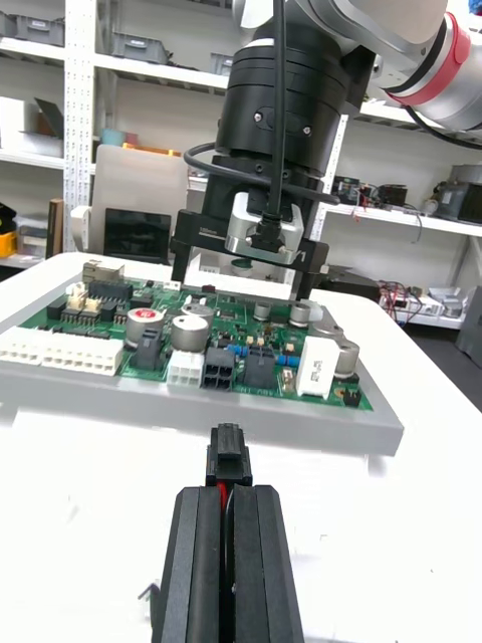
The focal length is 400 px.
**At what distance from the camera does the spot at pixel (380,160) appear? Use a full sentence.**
The distance between the lens and the spot at pixel (380,160) is 279 cm.

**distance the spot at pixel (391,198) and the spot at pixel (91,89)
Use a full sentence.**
As the crow flies, the spot at pixel (391,198) to the spot at pixel (91,89) is 203 cm.

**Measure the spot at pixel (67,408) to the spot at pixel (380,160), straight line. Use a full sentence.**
The spot at pixel (380,160) lies at a distance from the spot at pixel (67,408) of about 307 cm.

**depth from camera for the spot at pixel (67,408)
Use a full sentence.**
The depth of the spot at pixel (67,408) is 17 cm.

